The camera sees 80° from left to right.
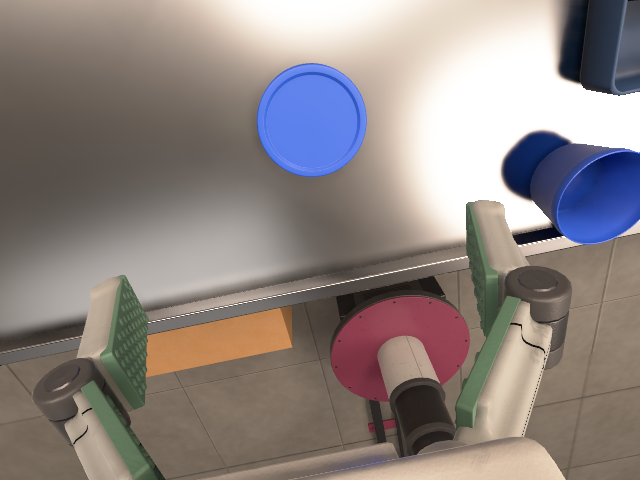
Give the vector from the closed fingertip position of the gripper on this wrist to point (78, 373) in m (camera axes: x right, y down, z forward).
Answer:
(-0.058, 0.027, -0.053)

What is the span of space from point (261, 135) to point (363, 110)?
7.6cm

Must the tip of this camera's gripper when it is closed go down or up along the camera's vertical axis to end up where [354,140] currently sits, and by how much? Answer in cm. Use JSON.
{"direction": "up", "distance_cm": 8.4}

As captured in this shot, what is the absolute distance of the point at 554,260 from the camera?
4.855 feet

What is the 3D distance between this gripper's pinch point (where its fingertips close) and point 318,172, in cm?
15.2

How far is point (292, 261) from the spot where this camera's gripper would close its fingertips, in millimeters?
186

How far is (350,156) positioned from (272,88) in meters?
0.075

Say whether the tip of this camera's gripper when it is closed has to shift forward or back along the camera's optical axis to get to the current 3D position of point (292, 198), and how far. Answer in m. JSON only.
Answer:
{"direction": "forward", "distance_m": 0.157}

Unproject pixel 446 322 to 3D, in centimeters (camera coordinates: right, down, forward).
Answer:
(40.8, 26.6, 124.1)

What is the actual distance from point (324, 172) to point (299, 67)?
3.01 inches

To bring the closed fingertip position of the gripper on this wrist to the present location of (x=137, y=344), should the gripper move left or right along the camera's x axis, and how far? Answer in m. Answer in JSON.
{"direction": "left", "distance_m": 0.057}

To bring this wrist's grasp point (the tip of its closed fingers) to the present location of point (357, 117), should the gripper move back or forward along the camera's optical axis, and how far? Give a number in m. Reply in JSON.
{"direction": "forward", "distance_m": 0.123}

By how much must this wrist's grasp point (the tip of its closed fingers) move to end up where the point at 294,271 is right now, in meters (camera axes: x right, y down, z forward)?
(-0.015, 0.019, 0.190)

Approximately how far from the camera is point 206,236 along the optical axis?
32.5cm

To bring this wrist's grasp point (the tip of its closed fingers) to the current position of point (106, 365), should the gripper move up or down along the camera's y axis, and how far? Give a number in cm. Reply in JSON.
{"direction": "down", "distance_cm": 2.7}

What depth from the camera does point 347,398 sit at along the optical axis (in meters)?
1.757

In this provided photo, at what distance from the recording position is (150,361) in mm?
1101

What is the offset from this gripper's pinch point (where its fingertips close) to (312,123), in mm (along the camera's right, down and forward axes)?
(3, -95, 123)

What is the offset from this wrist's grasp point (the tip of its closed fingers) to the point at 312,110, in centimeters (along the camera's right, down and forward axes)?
(0.3, -10.3, 11.9)

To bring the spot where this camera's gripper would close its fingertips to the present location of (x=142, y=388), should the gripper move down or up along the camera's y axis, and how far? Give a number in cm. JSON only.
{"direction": "down", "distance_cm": 3.8}
